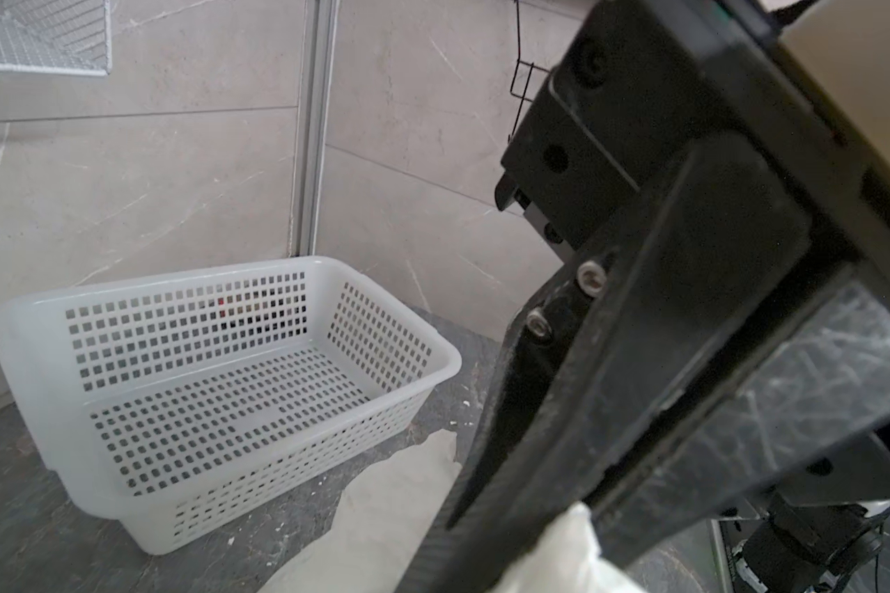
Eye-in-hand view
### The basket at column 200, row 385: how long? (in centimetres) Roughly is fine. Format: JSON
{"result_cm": 35}

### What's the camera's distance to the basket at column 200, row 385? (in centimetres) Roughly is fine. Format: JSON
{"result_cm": 52}

